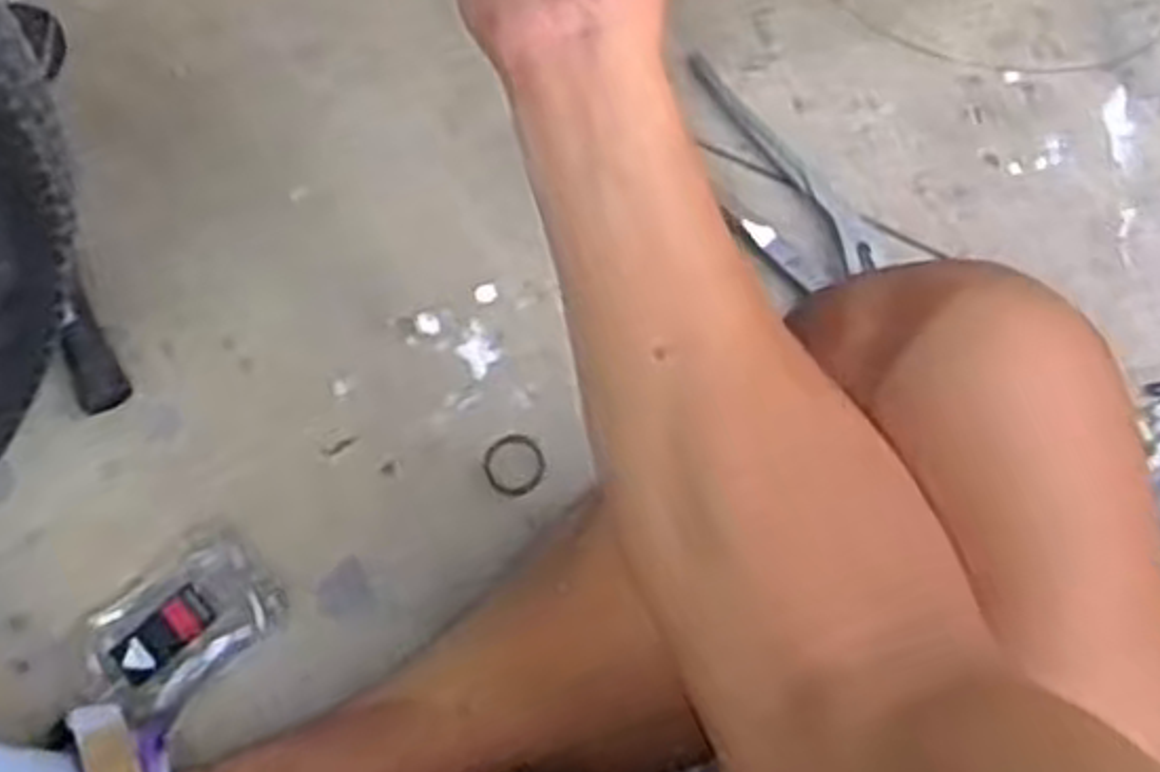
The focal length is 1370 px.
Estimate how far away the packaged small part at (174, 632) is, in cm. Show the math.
Edges: (96, 701), (253, 558)
Physical size ≈ 11.2 cm
Size in pixels = sqrt((253 - 96)^2 + (701 - 558)^2) = 212 px
Distance from the camera = focal length * physical size / size in pixels = 1370 * 11.2 / 212 = 72.4 cm
